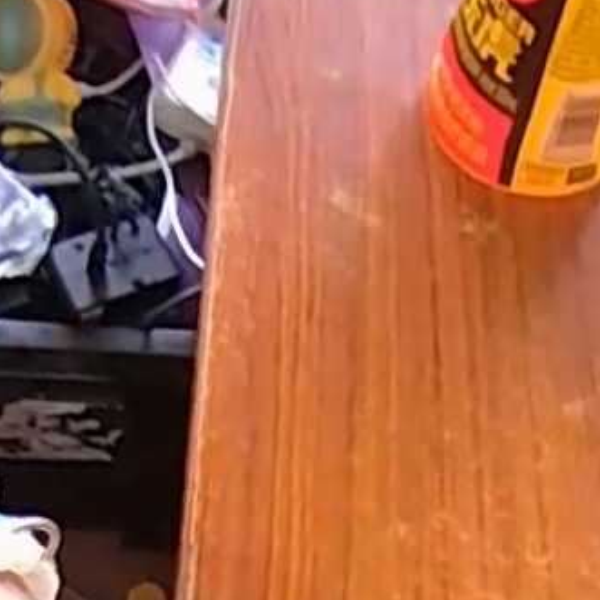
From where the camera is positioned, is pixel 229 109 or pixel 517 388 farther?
pixel 229 109

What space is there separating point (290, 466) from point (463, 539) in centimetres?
5.1

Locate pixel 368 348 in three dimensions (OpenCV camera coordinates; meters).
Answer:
(0.021, 0.015, 0.384)

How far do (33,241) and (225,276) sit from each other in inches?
13.62

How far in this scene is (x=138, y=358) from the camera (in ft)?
2.30

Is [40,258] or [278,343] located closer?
[278,343]

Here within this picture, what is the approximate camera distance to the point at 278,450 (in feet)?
1.18

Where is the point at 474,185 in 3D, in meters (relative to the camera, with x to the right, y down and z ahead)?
(0.058, -0.039, 0.420)

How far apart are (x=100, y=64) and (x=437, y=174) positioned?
20.87 inches

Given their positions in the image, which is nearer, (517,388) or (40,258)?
(517,388)

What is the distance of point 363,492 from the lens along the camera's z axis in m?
0.35

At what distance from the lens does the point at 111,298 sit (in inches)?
27.62

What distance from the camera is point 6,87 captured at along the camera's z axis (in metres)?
0.80

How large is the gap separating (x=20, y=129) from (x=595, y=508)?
1.755 feet

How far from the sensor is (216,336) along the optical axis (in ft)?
1.23

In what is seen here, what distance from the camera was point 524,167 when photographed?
0.41 metres

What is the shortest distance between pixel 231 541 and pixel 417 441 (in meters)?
0.06

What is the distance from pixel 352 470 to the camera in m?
0.36

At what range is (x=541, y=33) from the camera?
1.202 feet

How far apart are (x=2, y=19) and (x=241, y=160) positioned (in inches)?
17.77

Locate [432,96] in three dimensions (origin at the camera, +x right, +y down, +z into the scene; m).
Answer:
(0.045, -0.070, 0.421)

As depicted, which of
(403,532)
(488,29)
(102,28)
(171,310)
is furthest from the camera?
(102,28)

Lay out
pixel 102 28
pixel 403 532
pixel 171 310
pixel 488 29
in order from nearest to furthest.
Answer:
pixel 403 532 → pixel 488 29 → pixel 171 310 → pixel 102 28
